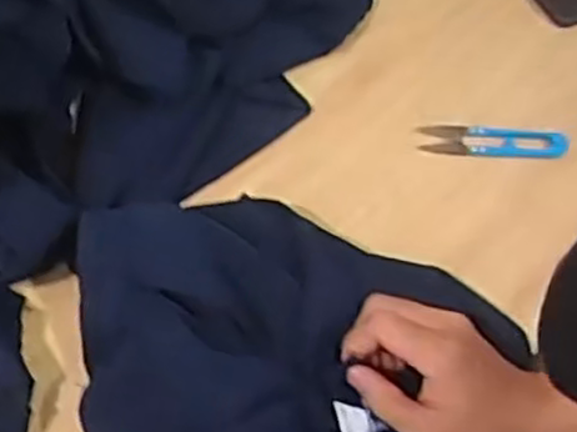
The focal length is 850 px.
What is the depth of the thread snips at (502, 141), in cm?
70.9
